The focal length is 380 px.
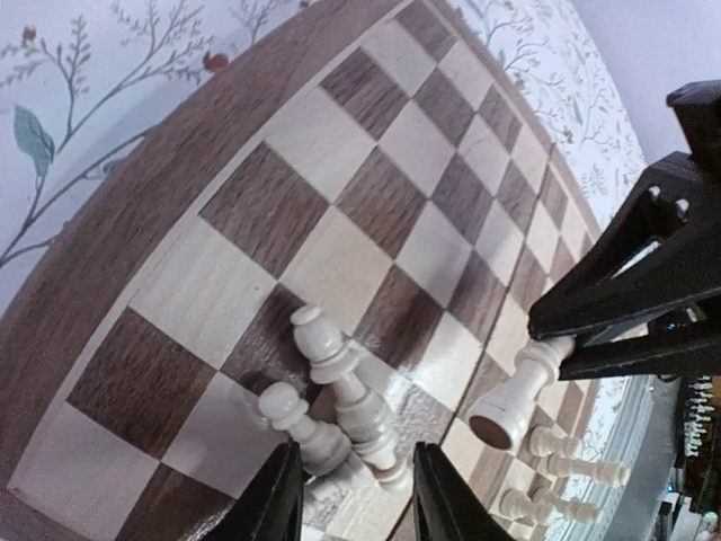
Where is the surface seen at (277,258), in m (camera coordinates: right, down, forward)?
(-0.023, -0.002, 0.109)

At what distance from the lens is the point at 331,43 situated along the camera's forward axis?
0.127 meters

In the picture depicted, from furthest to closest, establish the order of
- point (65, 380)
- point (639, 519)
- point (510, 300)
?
point (639, 519)
point (510, 300)
point (65, 380)

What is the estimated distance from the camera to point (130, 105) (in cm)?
10.9

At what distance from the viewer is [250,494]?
6.8 cm

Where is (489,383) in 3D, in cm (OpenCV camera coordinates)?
(5.7, 5.1, 15.5)

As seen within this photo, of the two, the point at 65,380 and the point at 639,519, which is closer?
the point at 65,380

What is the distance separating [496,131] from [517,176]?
0.083 ft

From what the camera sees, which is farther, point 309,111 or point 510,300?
point 510,300

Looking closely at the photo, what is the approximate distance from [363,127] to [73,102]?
10.3 centimetres

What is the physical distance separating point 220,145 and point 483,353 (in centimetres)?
12.8

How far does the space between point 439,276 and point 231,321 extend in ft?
0.260

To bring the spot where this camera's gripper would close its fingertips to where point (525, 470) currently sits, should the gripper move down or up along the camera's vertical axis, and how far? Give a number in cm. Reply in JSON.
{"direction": "down", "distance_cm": 5.7}

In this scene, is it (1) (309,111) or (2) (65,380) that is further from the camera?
(1) (309,111)

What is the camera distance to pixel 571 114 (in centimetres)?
29.7

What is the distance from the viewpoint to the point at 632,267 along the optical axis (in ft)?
0.300

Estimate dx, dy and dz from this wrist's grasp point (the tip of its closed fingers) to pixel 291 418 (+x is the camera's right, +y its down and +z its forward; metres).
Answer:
(-0.018, -0.011, 0.002)

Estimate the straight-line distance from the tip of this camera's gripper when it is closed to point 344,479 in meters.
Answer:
0.021

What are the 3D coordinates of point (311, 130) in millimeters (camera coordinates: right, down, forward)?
(-15, -44, 119)

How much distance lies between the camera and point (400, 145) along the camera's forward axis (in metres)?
0.139

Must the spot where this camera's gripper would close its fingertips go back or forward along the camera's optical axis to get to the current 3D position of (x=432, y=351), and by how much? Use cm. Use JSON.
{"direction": "forward", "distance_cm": 4.4}

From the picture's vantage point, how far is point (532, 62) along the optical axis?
266mm

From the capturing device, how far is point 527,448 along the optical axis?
172mm

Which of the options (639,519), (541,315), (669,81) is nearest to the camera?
(541,315)

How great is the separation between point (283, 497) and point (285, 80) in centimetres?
12.0

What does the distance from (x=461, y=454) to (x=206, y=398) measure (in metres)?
0.106

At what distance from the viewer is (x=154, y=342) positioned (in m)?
0.088
